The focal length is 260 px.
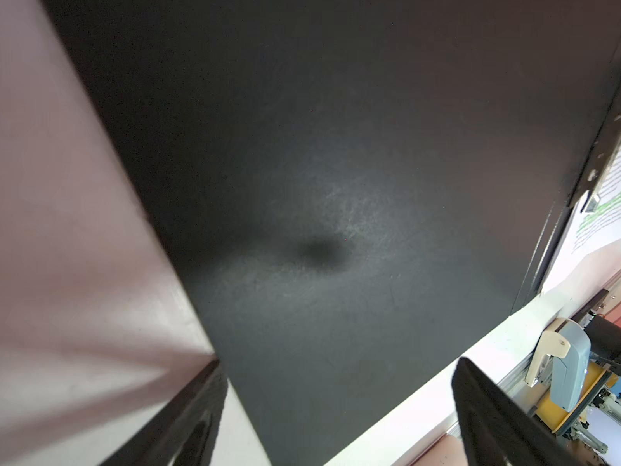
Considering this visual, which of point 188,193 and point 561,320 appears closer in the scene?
point 188,193

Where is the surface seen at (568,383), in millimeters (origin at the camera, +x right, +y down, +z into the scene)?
(394, 215, 362)

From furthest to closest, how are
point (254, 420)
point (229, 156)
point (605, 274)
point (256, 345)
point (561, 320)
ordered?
point (605, 274), point (561, 320), point (254, 420), point (256, 345), point (229, 156)

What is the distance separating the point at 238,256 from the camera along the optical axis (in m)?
0.08

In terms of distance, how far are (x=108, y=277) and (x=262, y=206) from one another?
39 millimetres

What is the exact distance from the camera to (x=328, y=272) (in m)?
0.10

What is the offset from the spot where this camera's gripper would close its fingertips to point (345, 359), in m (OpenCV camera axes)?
(0.009, 0.009, 0.035)

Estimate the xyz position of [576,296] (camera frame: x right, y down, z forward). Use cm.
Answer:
(43.0, 9.6, 37.9)

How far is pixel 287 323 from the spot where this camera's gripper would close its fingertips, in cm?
2.5

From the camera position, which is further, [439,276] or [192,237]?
[439,276]

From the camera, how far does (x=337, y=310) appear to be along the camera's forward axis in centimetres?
11.0

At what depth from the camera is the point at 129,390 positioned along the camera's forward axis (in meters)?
0.08

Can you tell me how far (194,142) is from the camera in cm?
6.1

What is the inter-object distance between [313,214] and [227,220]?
2.5 centimetres

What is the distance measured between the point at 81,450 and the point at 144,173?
8.2cm

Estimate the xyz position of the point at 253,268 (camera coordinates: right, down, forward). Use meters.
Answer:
(-0.017, 0.010, 0.082)

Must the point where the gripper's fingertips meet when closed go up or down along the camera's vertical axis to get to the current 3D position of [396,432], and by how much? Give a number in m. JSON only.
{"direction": "down", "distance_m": 0.112}

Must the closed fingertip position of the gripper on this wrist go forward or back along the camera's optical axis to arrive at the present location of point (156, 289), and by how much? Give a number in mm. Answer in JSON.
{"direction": "back", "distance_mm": 22}

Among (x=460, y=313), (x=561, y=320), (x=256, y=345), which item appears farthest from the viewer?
(x=561, y=320)

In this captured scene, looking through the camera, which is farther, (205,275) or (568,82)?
(568,82)

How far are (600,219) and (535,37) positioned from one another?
0.876 feet

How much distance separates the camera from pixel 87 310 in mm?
68

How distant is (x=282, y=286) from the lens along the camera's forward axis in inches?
3.58

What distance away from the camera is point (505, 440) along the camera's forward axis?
63 mm

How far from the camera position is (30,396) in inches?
2.80

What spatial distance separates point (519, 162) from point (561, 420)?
101.1 cm
